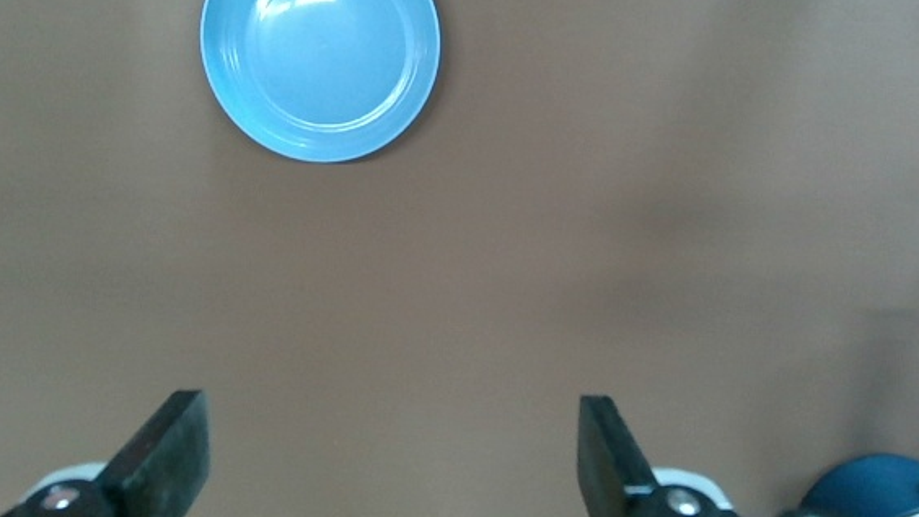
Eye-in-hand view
(1) How far should I advance the hand so its fingertips are level with the blue plate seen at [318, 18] (centimeters)?
Solution: 39.1
(2) State the lateral offset of the blue plate with respect to the gripper tips. (Unit: centimeters)
Solution: 8.9 to the left
